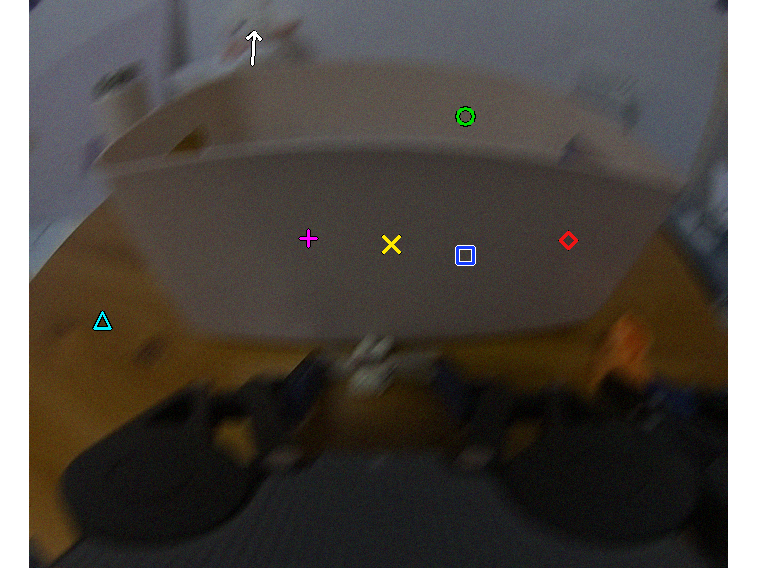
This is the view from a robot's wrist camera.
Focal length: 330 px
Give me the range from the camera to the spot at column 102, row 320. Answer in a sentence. Measured from the camera, the spot at column 102, row 320 is 176 mm away.
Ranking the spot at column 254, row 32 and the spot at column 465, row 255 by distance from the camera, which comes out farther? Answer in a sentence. Seen from the camera, of the spot at column 254, row 32 and the spot at column 465, row 255 the further one is the spot at column 254, row 32.
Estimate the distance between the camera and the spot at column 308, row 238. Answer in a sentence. The estimated depth of the spot at column 308, row 238 from the camera is 106 mm.
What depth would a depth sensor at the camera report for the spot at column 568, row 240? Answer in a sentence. The spot at column 568, row 240 sits 113 mm from the camera.
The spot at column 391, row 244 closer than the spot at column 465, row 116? Yes.
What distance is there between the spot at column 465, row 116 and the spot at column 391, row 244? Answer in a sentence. The estimated distance from the spot at column 391, row 244 to the spot at column 465, row 116 is 214 mm.
